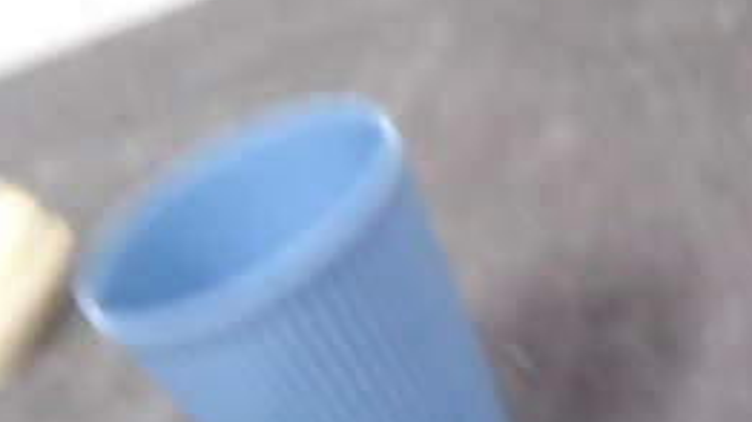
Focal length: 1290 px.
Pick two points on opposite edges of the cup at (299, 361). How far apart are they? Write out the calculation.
Physical span ≈ 7.0 cm
Edges: (184, 408), (458, 298)
Span in the image = sqrt((458 - 184)^2 + (408 - 298)^2) = 295 px
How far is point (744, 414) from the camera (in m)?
0.336
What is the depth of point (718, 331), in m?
0.365
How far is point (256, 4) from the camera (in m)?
0.783
